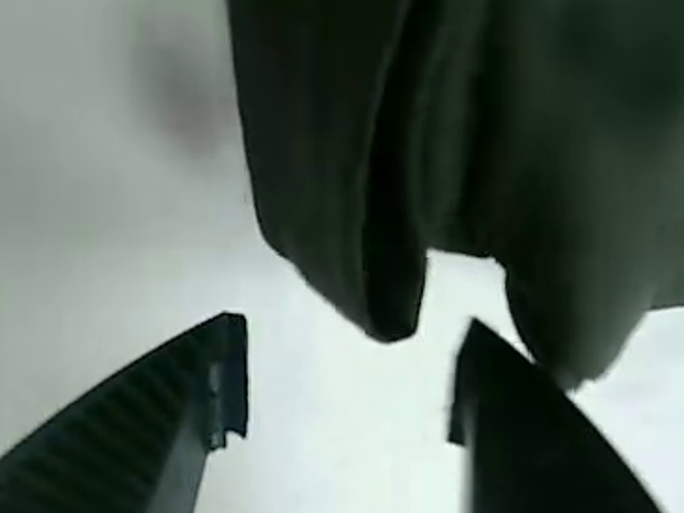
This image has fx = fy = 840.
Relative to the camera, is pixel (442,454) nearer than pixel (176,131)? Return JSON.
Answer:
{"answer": false}
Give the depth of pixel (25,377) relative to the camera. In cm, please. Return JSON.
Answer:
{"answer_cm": 15.8}
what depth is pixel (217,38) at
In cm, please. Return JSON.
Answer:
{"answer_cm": 12.6}
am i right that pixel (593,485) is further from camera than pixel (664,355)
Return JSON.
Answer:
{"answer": false}
